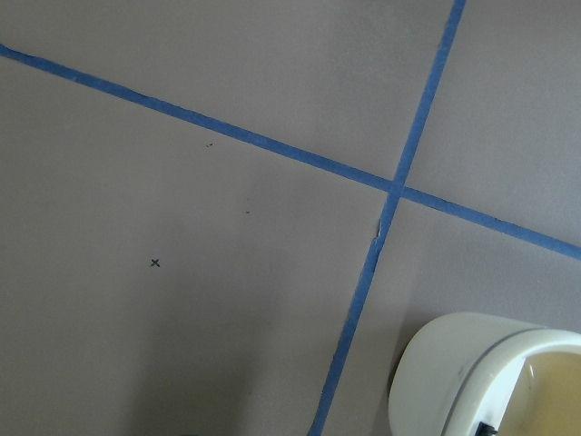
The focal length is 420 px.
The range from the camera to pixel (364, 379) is 335mm.
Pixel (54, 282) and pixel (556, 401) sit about 402mm from each other.
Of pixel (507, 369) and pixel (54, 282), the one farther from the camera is pixel (54, 282).
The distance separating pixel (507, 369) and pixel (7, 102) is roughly 413mm.
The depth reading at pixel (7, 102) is 352mm.
